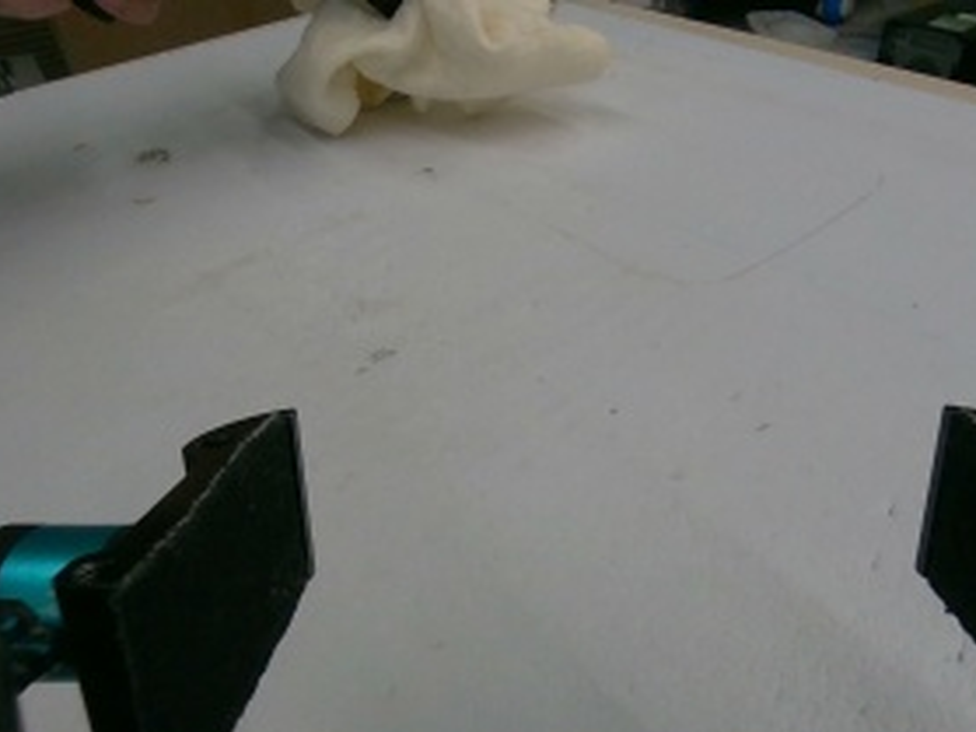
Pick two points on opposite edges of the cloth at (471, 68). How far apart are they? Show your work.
Physical span ≈ 16.6 cm
Edge pixels: (281, 68), (603, 68)
Apparent span = 603 - 281 = 322 px
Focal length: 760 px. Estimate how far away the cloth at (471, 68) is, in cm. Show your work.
Distance from the camera = focal length * physical span / apparent span = 760 * 16.6 / 322 = 39.2 cm
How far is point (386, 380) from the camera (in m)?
0.25
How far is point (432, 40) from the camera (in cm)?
37.6
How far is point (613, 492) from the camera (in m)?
0.21
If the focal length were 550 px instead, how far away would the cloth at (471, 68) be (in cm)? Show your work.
Distance from the camera = focal length * physical span / apparent span = 550 * 16.6 / 322 = 28.4 cm
